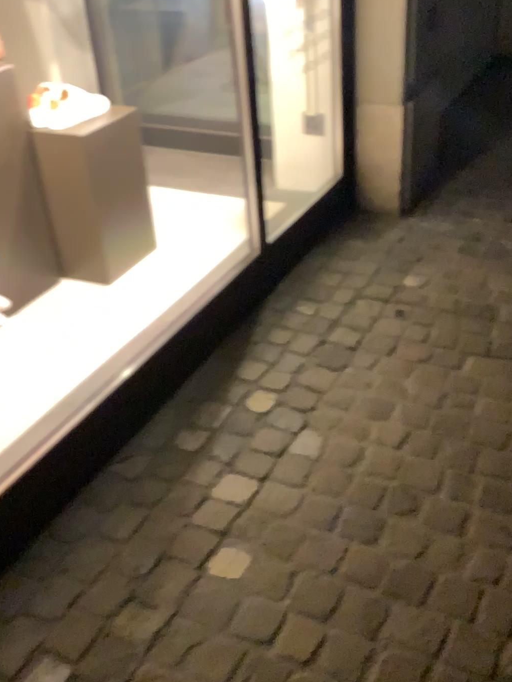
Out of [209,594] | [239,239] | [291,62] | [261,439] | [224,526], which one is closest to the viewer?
[209,594]

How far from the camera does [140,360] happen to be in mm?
2087

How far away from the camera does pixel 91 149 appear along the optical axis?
2.47m

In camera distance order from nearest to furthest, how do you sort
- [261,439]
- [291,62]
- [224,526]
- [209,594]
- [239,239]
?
[209,594], [224,526], [261,439], [239,239], [291,62]

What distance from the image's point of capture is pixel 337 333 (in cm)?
242

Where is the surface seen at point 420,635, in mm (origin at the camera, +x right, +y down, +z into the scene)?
(311, 558, 1537)

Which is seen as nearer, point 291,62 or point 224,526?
point 224,526

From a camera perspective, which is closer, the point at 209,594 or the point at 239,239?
the point at 209,594

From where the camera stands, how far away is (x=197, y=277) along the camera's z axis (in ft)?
8.43

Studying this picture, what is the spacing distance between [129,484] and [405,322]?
1013 millimetres

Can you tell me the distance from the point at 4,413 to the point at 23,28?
2036 millimetres

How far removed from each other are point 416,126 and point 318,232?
2.05ft

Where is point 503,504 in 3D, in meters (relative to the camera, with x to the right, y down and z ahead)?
(0.56, 0.37, 1.81)

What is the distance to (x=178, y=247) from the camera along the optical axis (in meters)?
2.83

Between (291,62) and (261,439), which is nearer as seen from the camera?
(261,439)

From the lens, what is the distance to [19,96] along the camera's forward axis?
7.92 feet

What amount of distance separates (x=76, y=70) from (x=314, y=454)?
93.4 inches

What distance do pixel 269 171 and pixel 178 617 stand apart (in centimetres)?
169

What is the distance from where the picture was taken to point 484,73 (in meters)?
4.77

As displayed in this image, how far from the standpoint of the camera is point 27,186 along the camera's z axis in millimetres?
2496

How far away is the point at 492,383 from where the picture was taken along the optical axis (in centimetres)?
219

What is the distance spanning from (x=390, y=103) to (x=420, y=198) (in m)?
0.47

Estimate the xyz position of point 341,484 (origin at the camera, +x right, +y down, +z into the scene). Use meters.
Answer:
(0.20, 0.34, 1.89)
